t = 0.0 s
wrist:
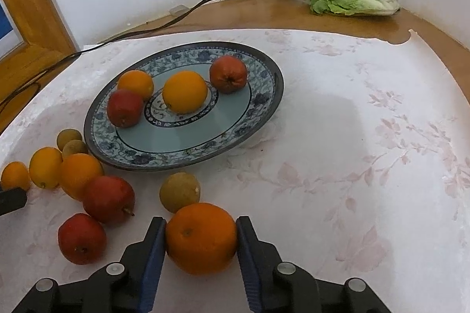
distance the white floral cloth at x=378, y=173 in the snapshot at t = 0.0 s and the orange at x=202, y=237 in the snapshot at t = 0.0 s 4.7 in
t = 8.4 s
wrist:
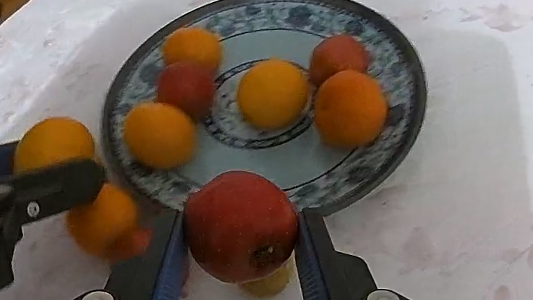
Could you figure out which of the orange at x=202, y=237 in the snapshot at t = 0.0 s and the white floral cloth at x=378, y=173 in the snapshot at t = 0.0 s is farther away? The white floral cloth
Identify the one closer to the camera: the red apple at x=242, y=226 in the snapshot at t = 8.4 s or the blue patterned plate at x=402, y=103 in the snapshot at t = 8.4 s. The red apple
